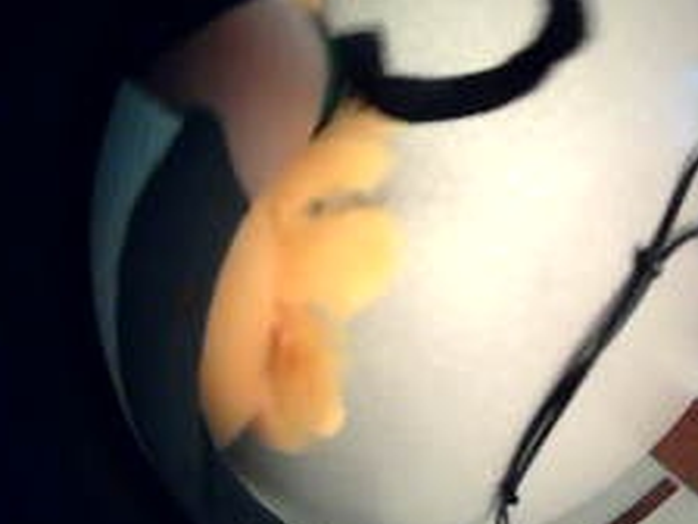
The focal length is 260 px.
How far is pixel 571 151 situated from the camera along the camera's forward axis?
0.056 meters

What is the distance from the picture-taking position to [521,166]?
0.064 m

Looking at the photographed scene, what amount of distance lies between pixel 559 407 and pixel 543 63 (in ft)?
0.526

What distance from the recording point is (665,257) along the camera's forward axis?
50 millimetres

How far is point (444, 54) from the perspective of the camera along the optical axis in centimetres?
6.0

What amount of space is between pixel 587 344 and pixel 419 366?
3.20 inches

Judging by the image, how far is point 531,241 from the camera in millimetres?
71

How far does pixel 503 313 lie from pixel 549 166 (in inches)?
2.30

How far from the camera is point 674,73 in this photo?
0.019 metres

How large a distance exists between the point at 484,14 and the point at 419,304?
0.106 metres

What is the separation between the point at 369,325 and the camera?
0.100 m

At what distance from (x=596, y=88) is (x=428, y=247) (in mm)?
88

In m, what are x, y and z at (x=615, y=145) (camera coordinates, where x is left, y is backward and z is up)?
(-0.092, -0.048, 0.044)

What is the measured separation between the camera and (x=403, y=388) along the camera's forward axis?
10.8 centimetres

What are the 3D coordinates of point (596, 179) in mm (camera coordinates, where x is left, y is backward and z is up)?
(-85, -55, 29)

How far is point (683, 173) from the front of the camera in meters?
0.035

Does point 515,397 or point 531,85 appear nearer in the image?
point 531,85

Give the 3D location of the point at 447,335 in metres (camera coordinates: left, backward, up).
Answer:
(-0.035, -0.093, -0.029)

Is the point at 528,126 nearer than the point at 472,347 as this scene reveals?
Yes

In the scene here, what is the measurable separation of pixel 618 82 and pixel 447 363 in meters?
0.139
